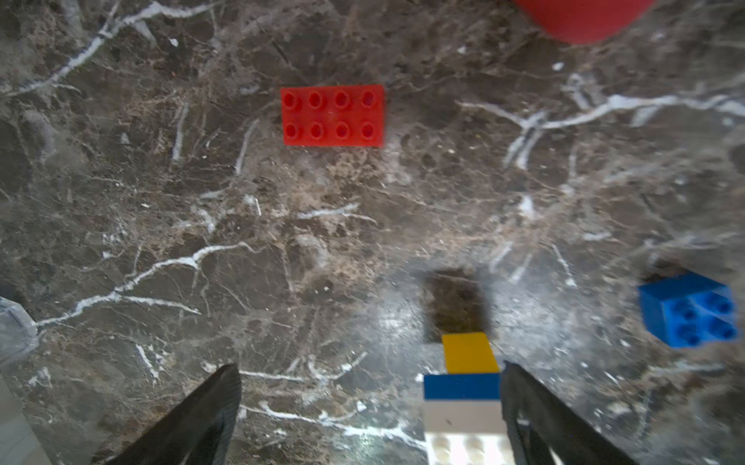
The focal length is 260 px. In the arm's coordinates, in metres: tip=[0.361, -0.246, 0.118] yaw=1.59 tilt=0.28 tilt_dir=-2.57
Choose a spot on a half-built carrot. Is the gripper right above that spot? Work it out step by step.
Half-built carrot: at (463, 386)
Spot straight below the gripper: (391, 270)
Offset right in the image ~ 0.047 m
Offset up in the image ~ -0.048 m
Image right, in the arm's axes = (cos(yaw), sin(yaw)) = (cos(1.59), sin(1.59)) = (-0.019, 1.000)
Image up, in the arm's axes = (-sin(yaw), cos(yaw)) = (-1.000, -0.019)
Move = offset right * image right + offset up * image up = 0.047 * (-0.019, 1.000) + (-0.048) * (-1.000, -0.019) = (0.047, 0.048) m
New position = tip + move = (0.361, -0.246) + (0.047, 0.048) = (0.408, -0.198) m
Length of the move = sqrt(0.047**2 + 0.048**2) = 0.067 m
Lined up (within 0.02 m)? 0.067 >= 0.02, so no
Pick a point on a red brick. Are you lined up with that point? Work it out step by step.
Red brick: at (332, 116)
Spot straight below the gripper: (391, 270)
Offset right in the image ~ -0.035 m
Offset up in the image ~ 0.100 m
Image right, in the arm's axes = (cos(yaw), sin(yaw)) = (cos(1.59), sin(1.59)) = (-0.019, 1.000)
Image up, in the arm's axes = (-sin(yaw), cos(yaw)) = (-1.000, -0.019)
Move = offset right * image right + offset up * image up = -0.035 * (-0.019, 1.000) + 0.100 * (-1.000, -0.019) = (-0.099, -0.037) m
New position = tip + move = (0.361, -0.246) + (-0.099, -0.037) = (0.262, -0.283) m
Length of the move = sqrt((-0.099)**2 + (-0.037)**2) = 0.106 m
Lined up (within 0.02 m)? 0.106 >= 0.02, so no
